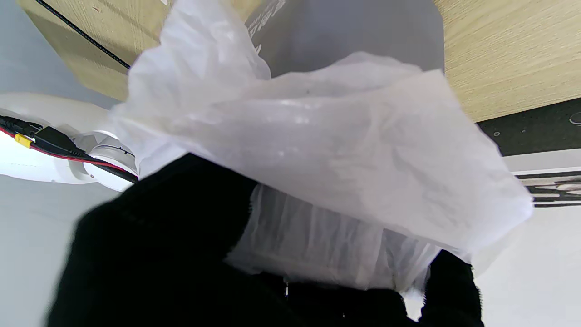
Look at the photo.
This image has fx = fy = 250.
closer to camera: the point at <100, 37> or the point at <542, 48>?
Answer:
The point at <542, 48>.
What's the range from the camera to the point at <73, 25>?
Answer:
Approximately 44.8 cm.
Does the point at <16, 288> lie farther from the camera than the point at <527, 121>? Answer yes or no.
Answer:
Yes.
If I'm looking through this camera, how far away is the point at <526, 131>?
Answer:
Approximately 37.7 cm.
